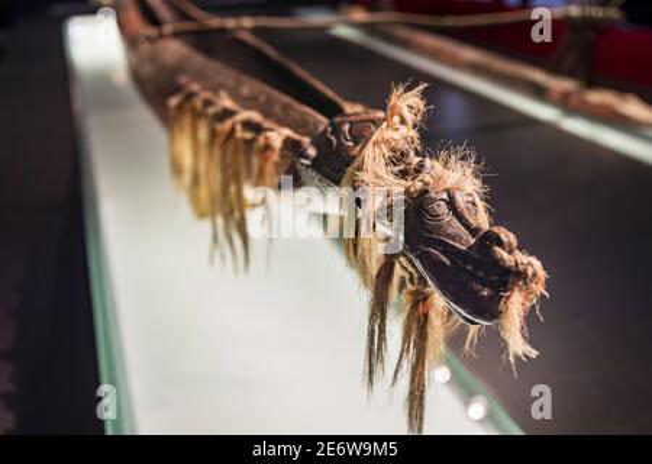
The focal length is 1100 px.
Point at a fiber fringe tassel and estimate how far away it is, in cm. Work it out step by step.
Position in the image: (222, 164)
Endpoints: (205, 94), (245, 268)
Apparent size = sqrt((245 - 205)^2 + (268 - 94)^2) = 179 px
Actual size: about 18.8 cm
Distance from the camera = focal length * actual size / apparent size = 1100 * 18.8 / 179 = 115.5 cm
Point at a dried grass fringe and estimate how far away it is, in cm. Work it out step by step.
Position in the image: (400, 273)
Endpoints: (397, 87), (420, 429)
Apparent size = sqrt((420 - 397)^2 + (429 - 87)^2) = 343 px
Actual size: about 25.8 cm
Distance from the camera = focal length * actual size / apparent size = 1100 * 25.8 / 343 = 82.7 cm
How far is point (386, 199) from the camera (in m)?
0.811
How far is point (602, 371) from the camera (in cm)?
103.3
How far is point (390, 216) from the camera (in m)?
0.811
